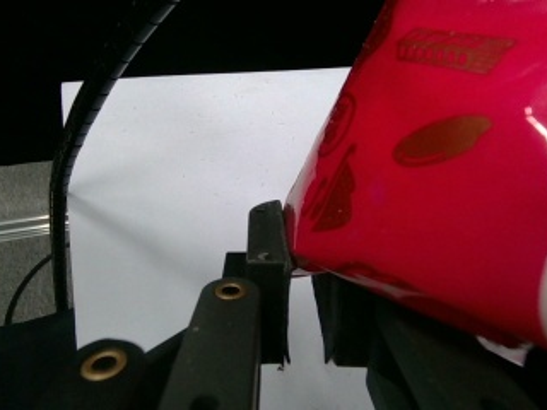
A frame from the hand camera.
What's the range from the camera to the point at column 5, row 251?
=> The point at column 5, row 251 sits about 102.7 cm away.
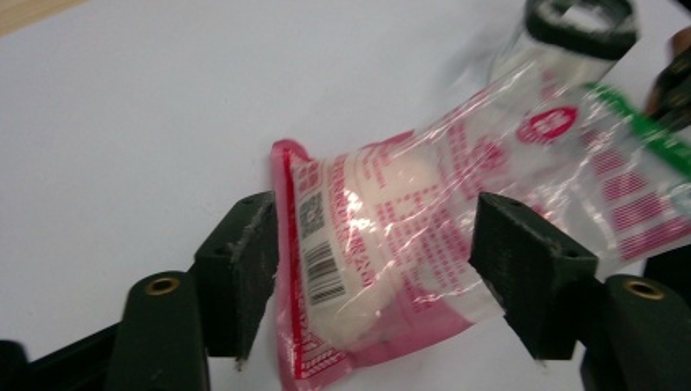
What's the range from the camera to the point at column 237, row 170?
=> The point at column 237, row 170 sits about 25.2 cm away.
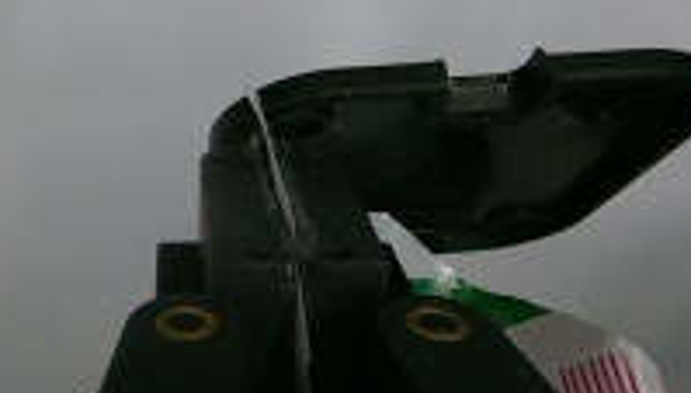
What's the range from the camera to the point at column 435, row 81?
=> The point at column 435, row 81 sits about 8.7 cm away.
